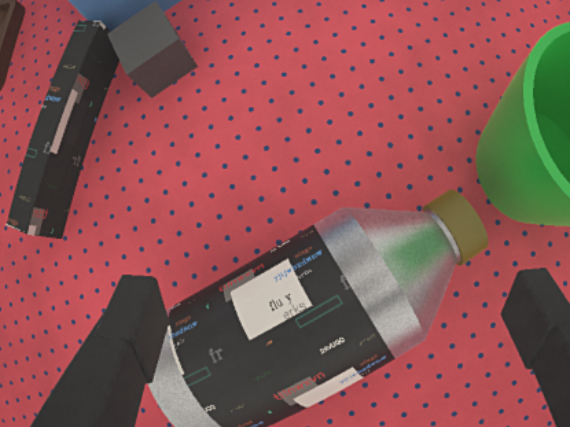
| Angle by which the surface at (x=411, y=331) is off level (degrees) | 43 |
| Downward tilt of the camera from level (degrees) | 80 |
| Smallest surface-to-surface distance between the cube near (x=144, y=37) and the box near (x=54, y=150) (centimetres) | 0.8 |
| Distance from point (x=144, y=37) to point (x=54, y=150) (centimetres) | 7.6 |
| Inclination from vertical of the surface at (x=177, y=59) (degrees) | 0 |
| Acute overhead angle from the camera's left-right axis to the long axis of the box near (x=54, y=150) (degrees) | 76 |
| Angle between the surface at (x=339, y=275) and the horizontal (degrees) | 18 |
